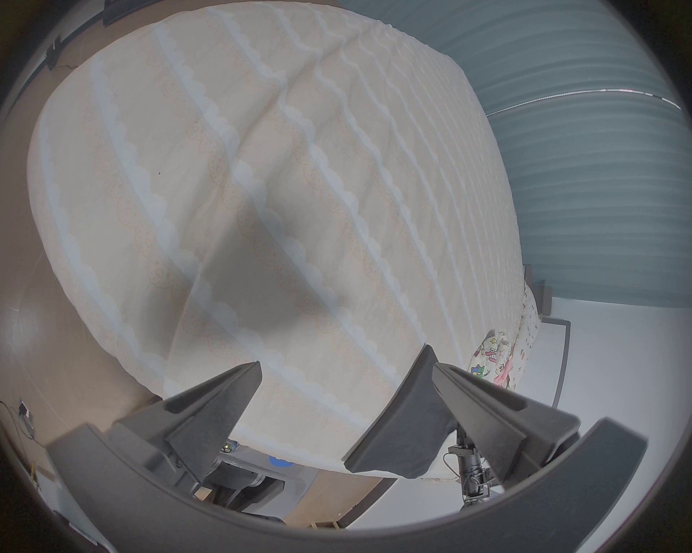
Of the spot at (260, 183) and the spot at (412, 233), the one with the larger depth is the spot at (412, 233).
The photo places the spot at (347, 274) at a depth of 0.187 m.
The z-distance from the camera to the spot at (417, 256) is 0.250 m.
The spot at (250, 387) is at a depth of 0.076 m.
Between the spot at (304, 154) and the spot at (196, 238), the more distant from the lens is the spot at (304, 154).
The estimated distance from the spot at (260, 183) to the spot at (417, 256) is 0.211 m.
